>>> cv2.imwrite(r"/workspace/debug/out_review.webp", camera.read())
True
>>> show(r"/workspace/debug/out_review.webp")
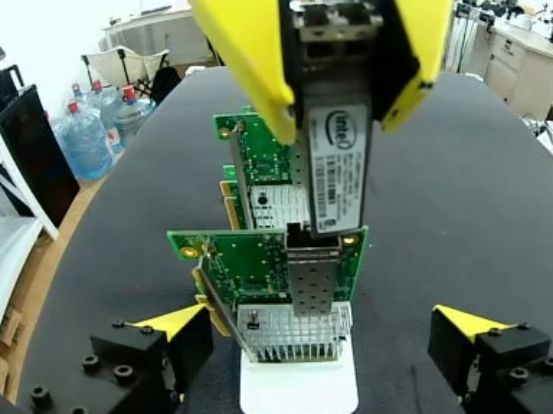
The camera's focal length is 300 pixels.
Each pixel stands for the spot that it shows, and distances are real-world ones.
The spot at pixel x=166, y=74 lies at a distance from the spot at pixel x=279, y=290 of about 222.7 centimetres.
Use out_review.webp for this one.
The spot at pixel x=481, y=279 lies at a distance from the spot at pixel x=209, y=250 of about 24.8 centimetres.
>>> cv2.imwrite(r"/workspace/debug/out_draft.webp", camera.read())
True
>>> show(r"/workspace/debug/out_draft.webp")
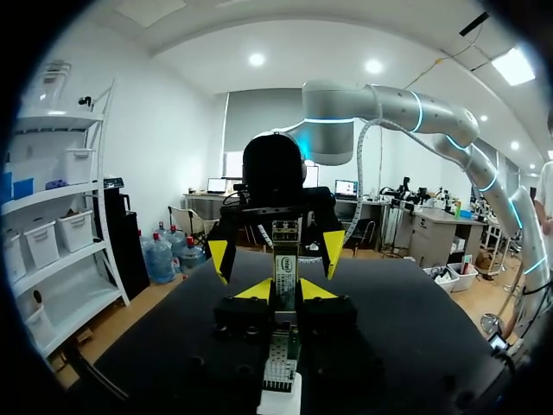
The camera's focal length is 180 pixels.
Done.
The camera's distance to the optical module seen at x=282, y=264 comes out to 10.9 centimetres.
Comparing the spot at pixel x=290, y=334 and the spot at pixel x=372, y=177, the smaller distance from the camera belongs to the spot at pixel x=290, y=334.
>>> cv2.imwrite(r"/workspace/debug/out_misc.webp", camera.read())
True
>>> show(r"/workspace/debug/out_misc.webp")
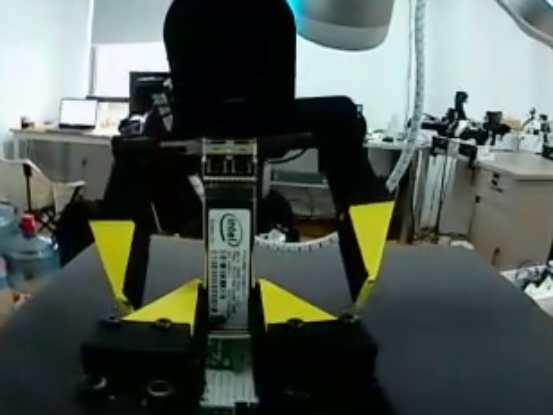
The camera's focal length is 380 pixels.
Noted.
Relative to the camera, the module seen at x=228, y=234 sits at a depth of 10.4 centimetres.
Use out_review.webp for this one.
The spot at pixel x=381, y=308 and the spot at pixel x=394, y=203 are 12.5 centimetres apart.
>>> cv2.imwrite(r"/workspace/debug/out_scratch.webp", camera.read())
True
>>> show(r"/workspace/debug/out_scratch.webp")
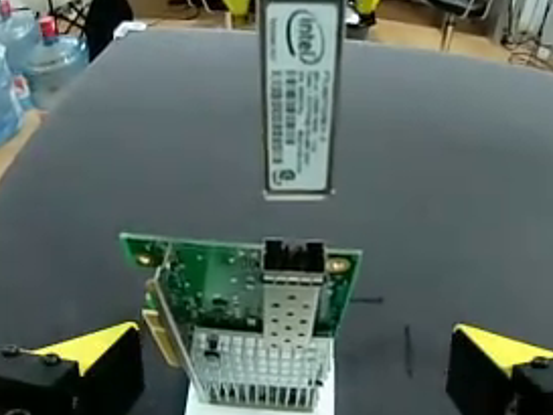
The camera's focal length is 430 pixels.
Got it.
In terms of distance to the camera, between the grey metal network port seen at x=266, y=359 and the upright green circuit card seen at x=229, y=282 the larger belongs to the grey metal network port.
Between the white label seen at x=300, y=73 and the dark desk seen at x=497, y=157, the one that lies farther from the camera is the dark desk.
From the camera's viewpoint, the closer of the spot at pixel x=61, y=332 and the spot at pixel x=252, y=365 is the spot at pixel x=252, y=365.
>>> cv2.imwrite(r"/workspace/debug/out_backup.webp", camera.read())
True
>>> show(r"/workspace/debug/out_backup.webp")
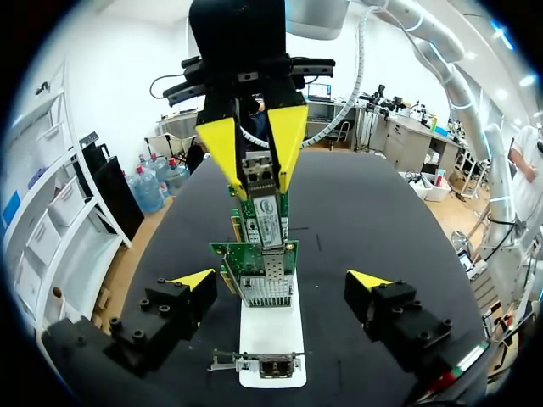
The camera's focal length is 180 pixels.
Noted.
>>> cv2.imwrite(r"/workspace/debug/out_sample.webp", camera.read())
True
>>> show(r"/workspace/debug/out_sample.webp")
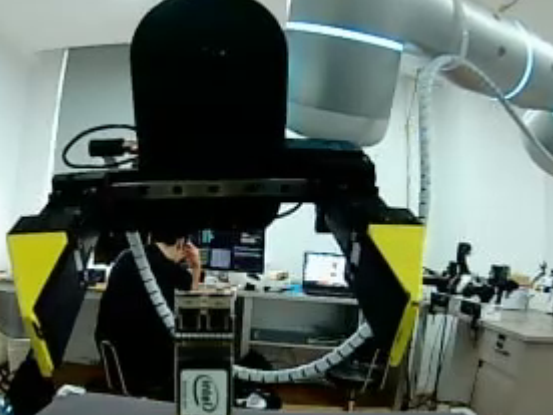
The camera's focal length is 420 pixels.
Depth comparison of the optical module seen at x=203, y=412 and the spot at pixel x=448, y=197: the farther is the spot at pixel x=448, y=197.
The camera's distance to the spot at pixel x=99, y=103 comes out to 302.5 centimetres.
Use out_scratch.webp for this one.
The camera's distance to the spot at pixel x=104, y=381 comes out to 8.6 centimetres.
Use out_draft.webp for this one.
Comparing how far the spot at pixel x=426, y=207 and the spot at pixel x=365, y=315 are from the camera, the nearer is the spot at pixel x=365, y=315.
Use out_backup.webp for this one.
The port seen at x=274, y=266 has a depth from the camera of 13.1 centimetres.
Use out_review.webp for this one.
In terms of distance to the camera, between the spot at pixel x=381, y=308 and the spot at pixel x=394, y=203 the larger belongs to the spot at pixel x=394, y=203.
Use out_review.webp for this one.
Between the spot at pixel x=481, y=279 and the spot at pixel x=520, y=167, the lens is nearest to the spot at pixel x=481, y=279.
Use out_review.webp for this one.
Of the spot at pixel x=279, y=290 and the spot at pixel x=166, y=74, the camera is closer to the spot at pixel x=279, y=290.
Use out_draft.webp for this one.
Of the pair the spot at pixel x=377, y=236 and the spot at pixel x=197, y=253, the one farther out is the spot at pixel x=377, y=236.
